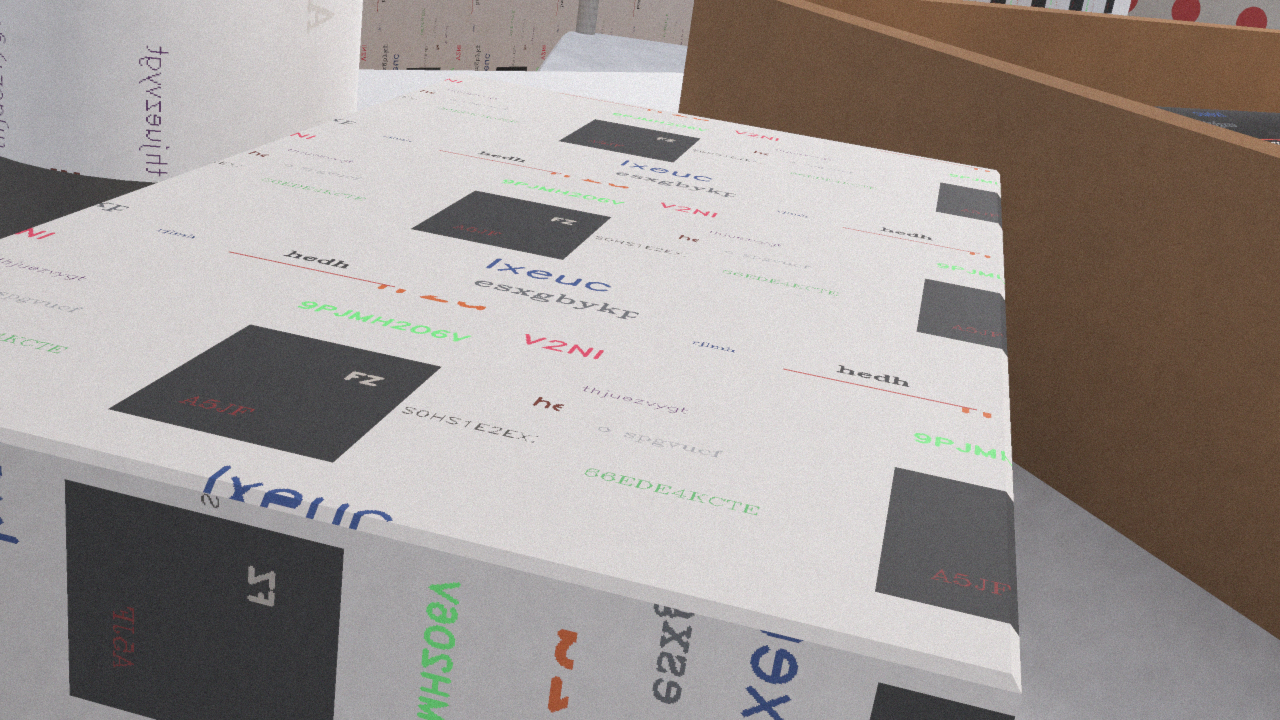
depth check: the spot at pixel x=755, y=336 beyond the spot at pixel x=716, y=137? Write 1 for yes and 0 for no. 0
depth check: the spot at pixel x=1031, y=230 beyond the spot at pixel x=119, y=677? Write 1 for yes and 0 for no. 1
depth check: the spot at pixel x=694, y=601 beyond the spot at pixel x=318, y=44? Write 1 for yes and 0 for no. 0
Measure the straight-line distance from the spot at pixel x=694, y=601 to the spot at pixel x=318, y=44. around 193 millimetres
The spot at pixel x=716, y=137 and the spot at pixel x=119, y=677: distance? around 155 millimetres
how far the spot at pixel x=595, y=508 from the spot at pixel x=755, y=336 around 45 millimetres
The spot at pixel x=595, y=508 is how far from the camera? around 101 millimetres
